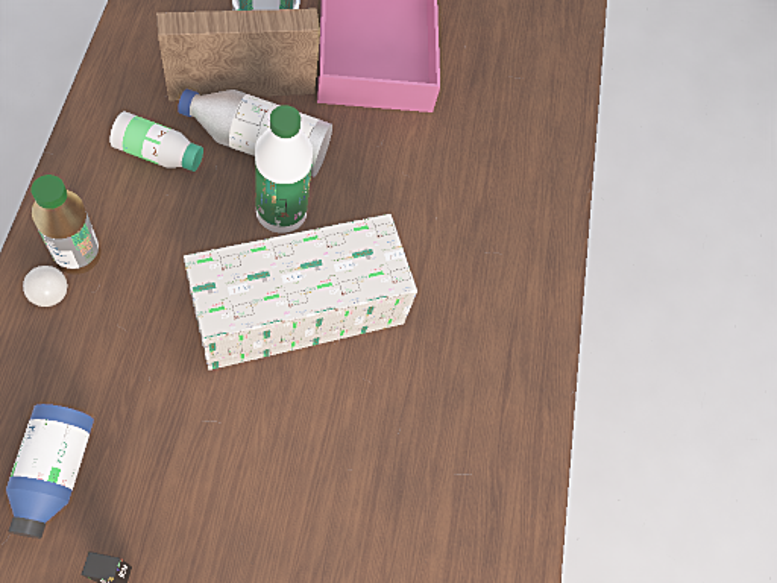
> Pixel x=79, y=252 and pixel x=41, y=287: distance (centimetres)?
5.2
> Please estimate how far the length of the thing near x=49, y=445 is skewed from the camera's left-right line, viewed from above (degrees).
82
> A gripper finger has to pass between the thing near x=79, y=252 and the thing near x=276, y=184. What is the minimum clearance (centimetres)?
17.6
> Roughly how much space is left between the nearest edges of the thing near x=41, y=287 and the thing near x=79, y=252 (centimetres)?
0.8
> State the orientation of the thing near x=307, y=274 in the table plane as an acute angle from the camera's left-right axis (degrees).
17
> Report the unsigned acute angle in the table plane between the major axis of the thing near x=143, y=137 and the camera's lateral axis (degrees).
19
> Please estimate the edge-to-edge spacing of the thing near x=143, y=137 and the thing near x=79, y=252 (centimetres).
10.6
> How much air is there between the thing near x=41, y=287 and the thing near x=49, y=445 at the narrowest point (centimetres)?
11.3
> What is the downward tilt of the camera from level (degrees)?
65
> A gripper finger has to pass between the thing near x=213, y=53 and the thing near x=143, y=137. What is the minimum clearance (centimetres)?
5.2
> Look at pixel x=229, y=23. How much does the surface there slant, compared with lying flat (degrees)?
0
